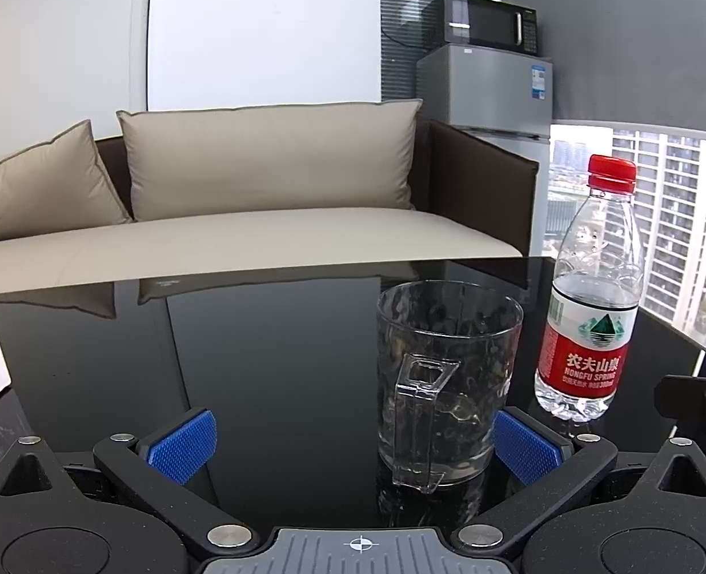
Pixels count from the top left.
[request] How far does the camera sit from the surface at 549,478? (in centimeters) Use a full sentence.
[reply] The camera is separated from the surface at 549,478 by 7.6 cm.
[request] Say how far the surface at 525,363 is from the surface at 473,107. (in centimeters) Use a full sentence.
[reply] Between the surface at 525,363 and the surface at 473,107, the distance is 143.4 cm.
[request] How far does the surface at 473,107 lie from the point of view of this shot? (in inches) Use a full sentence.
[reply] From the lens, the surface at 473,107 is about 60.6 in away.
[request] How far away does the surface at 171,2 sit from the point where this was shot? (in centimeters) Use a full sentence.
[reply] The surface at 171,2 lies at roughly 130.8 cm from the camera.
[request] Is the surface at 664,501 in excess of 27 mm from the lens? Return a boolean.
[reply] True
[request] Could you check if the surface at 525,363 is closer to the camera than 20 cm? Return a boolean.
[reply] False
